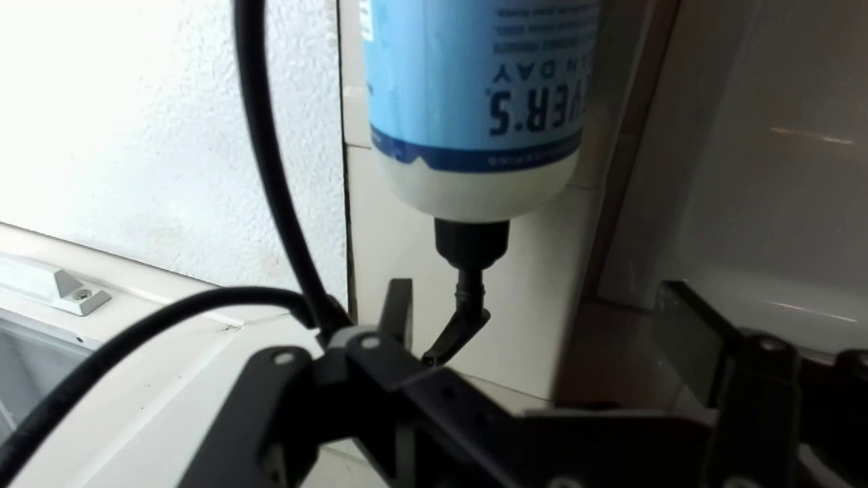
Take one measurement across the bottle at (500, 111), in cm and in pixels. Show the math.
Actual size ~ 5.5 cm
Edges: (369, 111), (584, 111)
Size in the image = 584 - 369 = 215 px
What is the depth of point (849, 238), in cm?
25.7
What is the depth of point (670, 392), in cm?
33.9
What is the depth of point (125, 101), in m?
0.244
